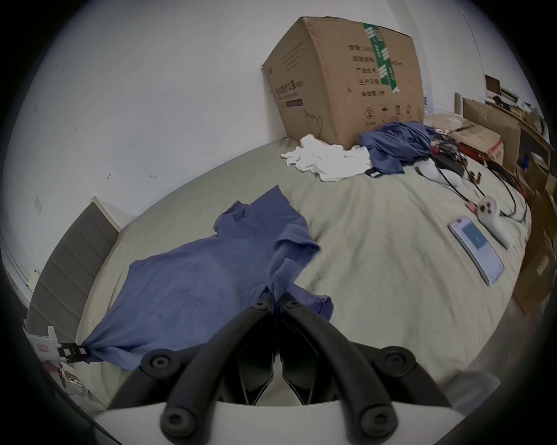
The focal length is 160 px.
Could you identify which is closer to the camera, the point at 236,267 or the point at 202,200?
the point at 236,267

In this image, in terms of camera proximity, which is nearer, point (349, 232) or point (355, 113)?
point (349, 232)

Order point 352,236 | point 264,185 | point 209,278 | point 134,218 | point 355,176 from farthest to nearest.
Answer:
1. point 134,218
2. point 264,185
3. point 355,176
4. point 209,278
5. point 352,236

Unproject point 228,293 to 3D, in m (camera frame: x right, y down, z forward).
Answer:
(-0.086, 0.122, 0.261)

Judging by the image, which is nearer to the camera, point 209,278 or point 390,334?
point 390,334

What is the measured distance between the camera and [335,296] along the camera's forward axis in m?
0.21

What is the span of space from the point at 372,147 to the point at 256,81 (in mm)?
808

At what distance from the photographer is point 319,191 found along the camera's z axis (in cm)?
40.5

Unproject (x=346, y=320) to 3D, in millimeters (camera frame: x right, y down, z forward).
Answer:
(89, 128, 182)

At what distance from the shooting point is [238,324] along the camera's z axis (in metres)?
0.07

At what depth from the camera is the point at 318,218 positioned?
0.34 m

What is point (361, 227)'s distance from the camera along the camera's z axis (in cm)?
28.2

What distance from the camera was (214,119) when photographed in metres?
0.81

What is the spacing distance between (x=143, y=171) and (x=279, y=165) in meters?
0.94

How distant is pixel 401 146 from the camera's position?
0.36 m

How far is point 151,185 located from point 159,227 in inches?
21.56

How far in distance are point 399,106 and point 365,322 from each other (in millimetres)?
709

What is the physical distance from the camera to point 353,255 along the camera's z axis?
0.816 ft

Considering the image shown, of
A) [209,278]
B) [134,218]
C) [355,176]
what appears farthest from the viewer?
[134,218]

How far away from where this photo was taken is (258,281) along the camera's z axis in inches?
10.35

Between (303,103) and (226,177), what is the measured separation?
0.46 metres

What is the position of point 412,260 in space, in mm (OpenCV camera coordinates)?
(212, 58, 200)

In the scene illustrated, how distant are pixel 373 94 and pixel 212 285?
0.70m
